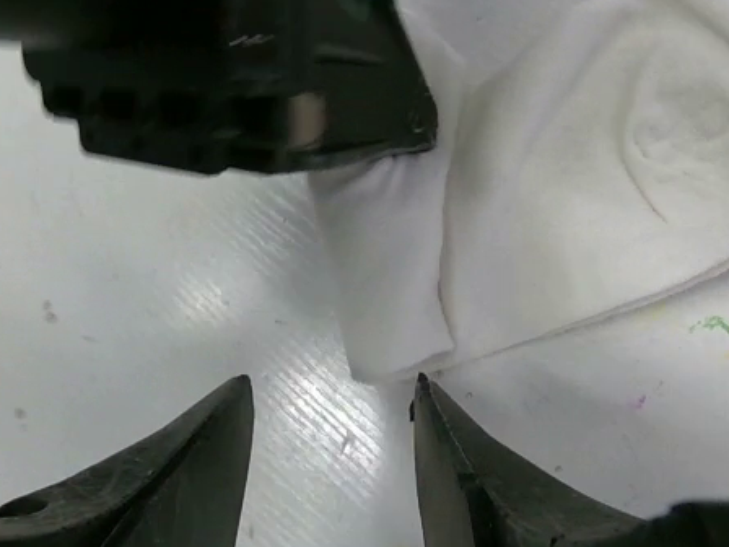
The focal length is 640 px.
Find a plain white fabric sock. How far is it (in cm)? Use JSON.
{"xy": [650, 148], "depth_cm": 18.4}
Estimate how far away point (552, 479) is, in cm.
8.9
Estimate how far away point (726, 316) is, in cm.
17.5
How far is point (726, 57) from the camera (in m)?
0.180
